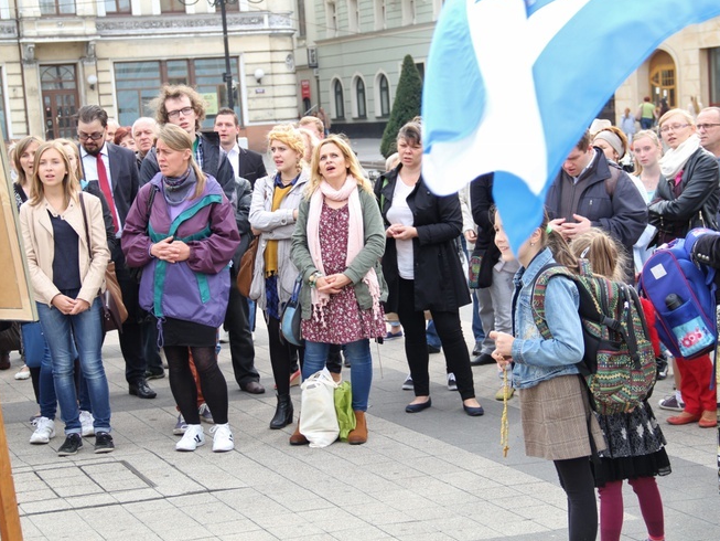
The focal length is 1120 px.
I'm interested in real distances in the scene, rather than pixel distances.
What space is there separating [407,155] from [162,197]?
1.77m

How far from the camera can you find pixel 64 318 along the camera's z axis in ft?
23.9

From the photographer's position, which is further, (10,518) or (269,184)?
(269,184)

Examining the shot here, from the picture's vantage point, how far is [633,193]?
7.19 metres

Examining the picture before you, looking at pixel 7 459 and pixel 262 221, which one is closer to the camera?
pixel 7 459

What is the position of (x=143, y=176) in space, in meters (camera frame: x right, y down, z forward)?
(-1.58, -0.69, 8.21)

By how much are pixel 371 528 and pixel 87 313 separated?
265 cm

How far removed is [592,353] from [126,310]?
14.4ft

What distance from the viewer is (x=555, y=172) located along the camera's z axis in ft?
9.97

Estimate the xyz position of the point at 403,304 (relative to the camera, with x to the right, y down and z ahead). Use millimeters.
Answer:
(308, 241, 8021)

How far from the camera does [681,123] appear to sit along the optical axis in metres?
8.23

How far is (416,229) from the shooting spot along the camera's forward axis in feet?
25.7

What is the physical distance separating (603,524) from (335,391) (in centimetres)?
291

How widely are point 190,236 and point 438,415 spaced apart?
2214mm

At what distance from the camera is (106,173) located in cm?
881

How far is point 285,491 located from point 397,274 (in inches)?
86.6

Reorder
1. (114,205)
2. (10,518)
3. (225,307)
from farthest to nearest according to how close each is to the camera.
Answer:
(114,205), (225,307), (10,518)

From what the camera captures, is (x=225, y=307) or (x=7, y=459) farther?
(x=225, y=307)

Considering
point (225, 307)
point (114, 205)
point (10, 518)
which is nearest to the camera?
point (10, 518)

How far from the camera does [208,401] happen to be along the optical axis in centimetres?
738

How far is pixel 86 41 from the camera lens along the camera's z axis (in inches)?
1909

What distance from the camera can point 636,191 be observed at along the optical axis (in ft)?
23.6

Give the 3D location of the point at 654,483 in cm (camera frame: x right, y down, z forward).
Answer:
(128, 92, 486)
